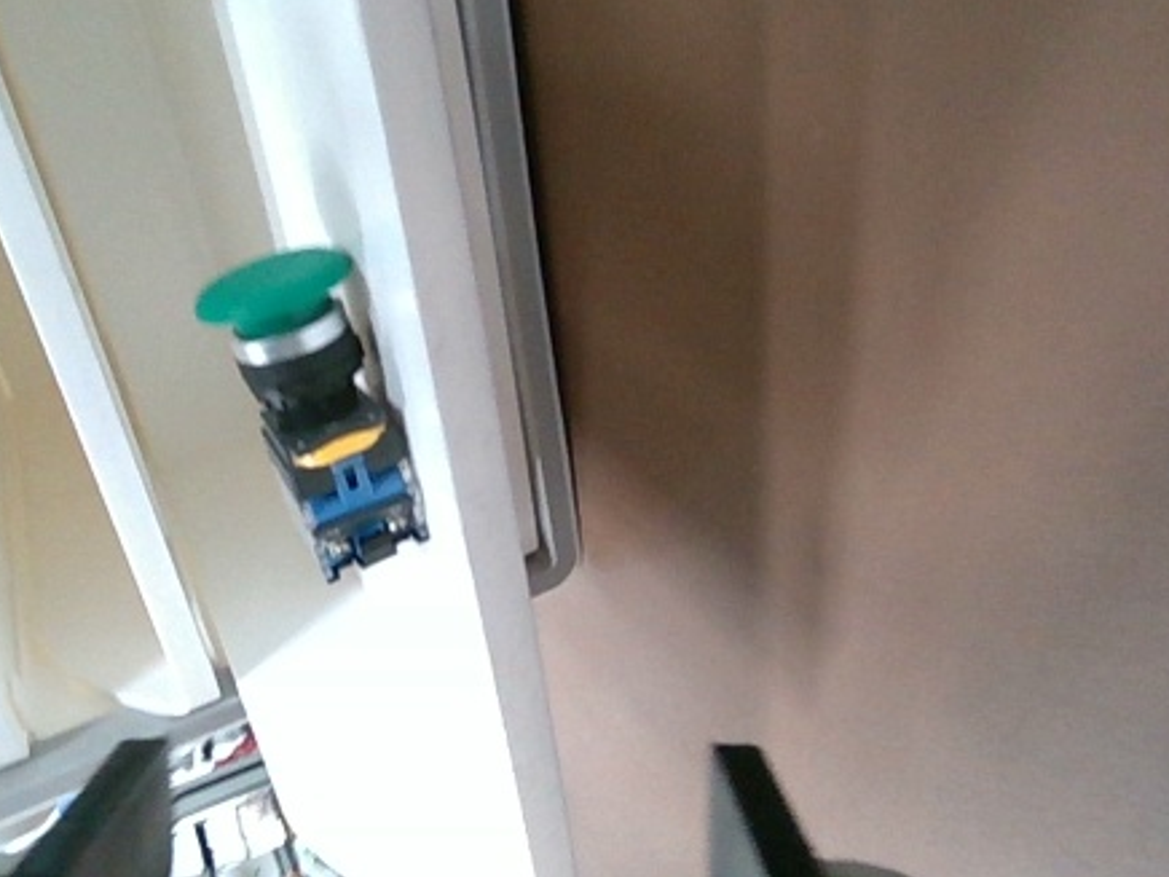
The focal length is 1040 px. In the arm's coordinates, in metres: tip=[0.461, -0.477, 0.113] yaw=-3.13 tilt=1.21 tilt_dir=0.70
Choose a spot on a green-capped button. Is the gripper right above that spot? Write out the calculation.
Green-capped button: pixel (266, 299)
Going straight down, the gripper lands at: (995, 549)
Offset right in the image ≈ -0.109 m
Offset up in the image ≈ 0.029 m
Image right, in the arm's axes = (cos(yaw), sin(yaw)) = (cos(-3.13), sin(-3.13)) = (-1.000, -0.012)
Image up, in the arm's axes = (-sin(yaw), cos(yaw)) = (0.012, -1.000)
Move = offset right * image right + offset up * image up = -0.109 * (-1.000, -0.012) + 0.029 * (0.012, -1.000) = (0.109, -0.028) m
New position = tip + move = (0.461, -0.477) + (0.109, -0.028) = (0.570, -0.505) m
Length of the move = sqrt(0.109^2 + (-0.028)^2) = 0.113 m
Lined up (within 0.02 m)? 0.113 >= 0.02, so no
